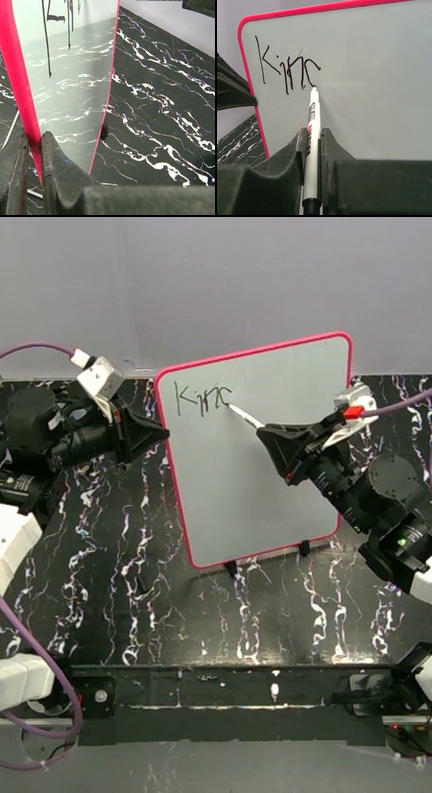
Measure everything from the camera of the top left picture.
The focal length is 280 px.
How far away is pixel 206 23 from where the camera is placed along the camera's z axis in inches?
31.19

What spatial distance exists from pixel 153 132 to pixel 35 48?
50.4 centimetres

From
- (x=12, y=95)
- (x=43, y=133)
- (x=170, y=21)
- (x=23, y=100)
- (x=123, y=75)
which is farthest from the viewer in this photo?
(x=170, y=21)

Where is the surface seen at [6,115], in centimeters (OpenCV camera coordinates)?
(-18.0, 1.6, 48.5)

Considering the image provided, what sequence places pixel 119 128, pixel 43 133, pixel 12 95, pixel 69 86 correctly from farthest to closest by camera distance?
pixel 119 128 → pixel 12 95 → pixel 69 86 → pixel 43 133

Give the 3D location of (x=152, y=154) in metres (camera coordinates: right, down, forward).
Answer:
(0.080, 0.087, 0.561)

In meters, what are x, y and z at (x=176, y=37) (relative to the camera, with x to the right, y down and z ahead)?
(0.173, -0.183, 0.797)

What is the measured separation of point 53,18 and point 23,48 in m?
0.033

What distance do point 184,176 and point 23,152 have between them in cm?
49.9

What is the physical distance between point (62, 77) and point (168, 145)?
0.461m

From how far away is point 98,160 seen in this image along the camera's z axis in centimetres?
51.0

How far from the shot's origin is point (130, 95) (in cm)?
62.4

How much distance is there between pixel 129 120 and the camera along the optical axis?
586 millimetres

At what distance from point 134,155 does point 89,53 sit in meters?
0.365

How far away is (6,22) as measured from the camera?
77mm

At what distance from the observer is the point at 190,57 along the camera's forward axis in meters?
0.769

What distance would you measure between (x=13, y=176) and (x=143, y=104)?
552 millimetres

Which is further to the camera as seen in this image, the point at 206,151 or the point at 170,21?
the point at 170,21

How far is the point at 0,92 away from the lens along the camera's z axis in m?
0.506

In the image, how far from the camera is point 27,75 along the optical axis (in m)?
0.105

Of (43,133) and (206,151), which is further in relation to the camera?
(206,151)

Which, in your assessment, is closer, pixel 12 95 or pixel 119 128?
pixel 12 95

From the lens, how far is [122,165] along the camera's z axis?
52.4 cm
